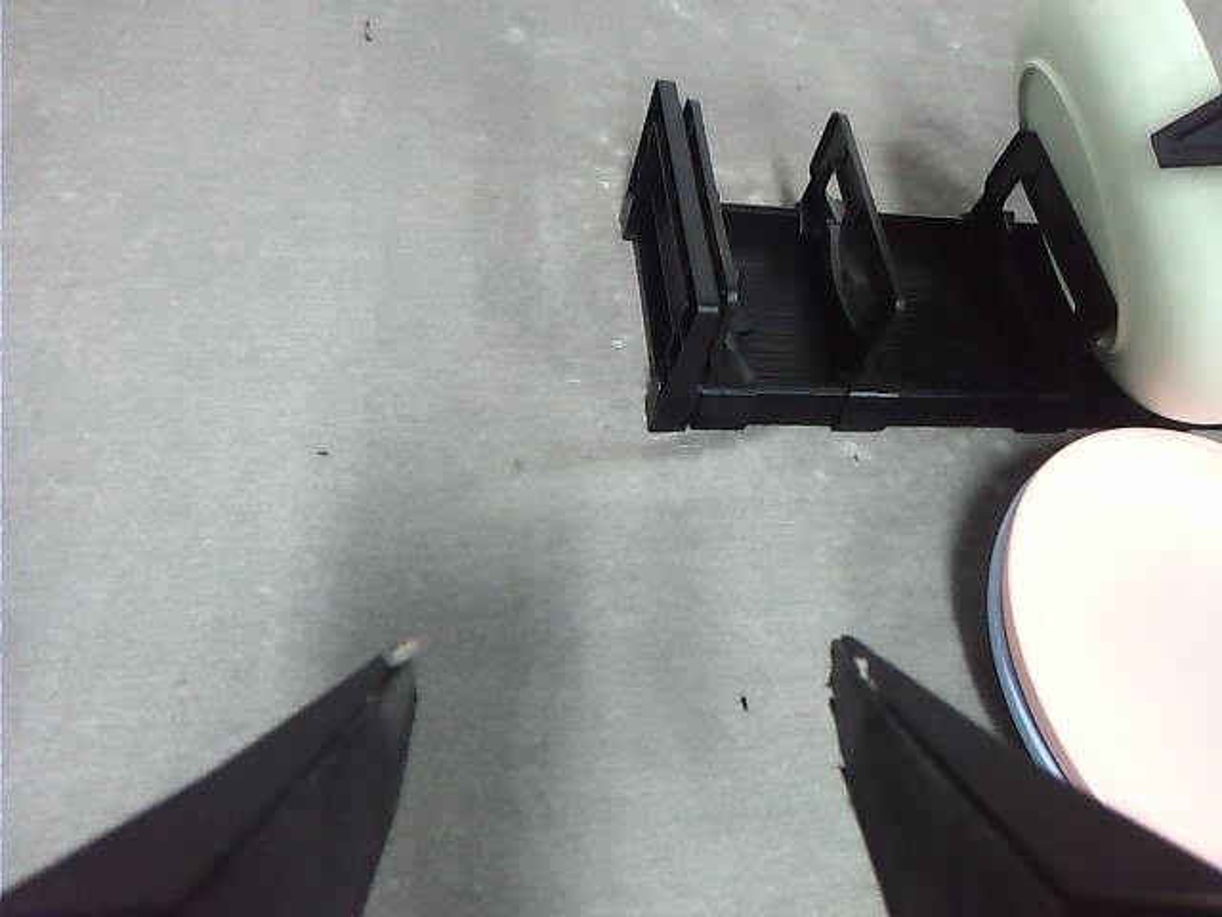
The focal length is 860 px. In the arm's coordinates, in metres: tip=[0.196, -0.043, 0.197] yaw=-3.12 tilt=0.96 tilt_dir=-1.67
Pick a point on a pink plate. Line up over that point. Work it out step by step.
Pink plate: pixel (1125, 614)
Going straight down, the gripper lands at: (531, 875)
Gap right in the picture ≈ 0.237 m
Gap up in the picture ≈ 0.103 m
Picture right, in the arm's axes = (cos(yaw), sin(yaw)) = (cos(-3.12), sin(-3.12)) = (-1.000, -0.022)
Picture up, in the arm's axes = (-sin(yaw), cos(yaw)) = (0.022, -1.000)
Move = gap right × picture right + gap up × picture up = 0.237 × (-1.000, -0.022) + 0.103 × (0.022, -1.000) = (-0.235, -0.108) m
Target = tip + move = (0.196, -0.043) + (-0.235, -0.108) = (-0.039, -0.151) m
Length of the move = √((-0.235)² + (-0.108)²) = 0.259 m
Lined up before the move (within 0.02 m)? 0.259 ≥ 0.02, so no
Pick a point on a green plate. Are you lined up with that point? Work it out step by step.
Green plate: pixel (1117, 174)
Going straight down, the gripper lands at: (531, 875)
Gap right in the picture ≈ 0.173 m
Gap up in the picture ≈ 0.197 m
Picture right, in the arm's axes = (cos(yaw), sin(yaw)) = (cos(-3.12), sin(-3.12)) = (-1.000, -0.022)
Picture up, in the arm's axes = (-sin(yaw), cos(yaw)) = (0.022, -1.000)
Move = gap right × picture right + gap up × picture up = 0.173 × (-1.000, -0.022) + 0.197 × (0.022, -1.000) = (-0.169, -0.201) m
Target = tip + move = (0.196, -0.043) + (-0.169, -0.201) = (0.027, -0.244) m
Length of the move = √((-0.169)² + (-0.201)²) = 0.263 m
Lined up (within 0.02 m)? 0.263 ≥ 0.02, so no
